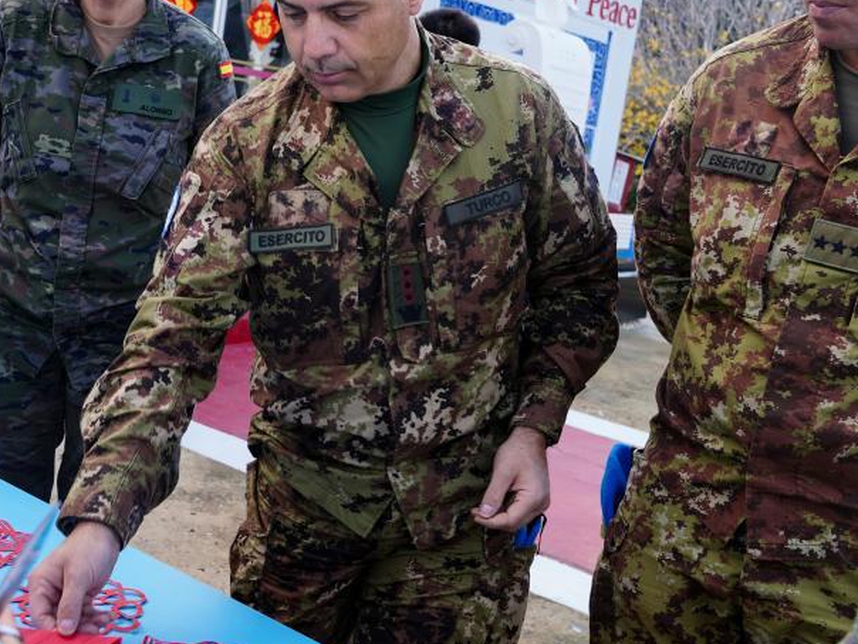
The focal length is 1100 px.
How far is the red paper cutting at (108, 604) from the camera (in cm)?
162.2
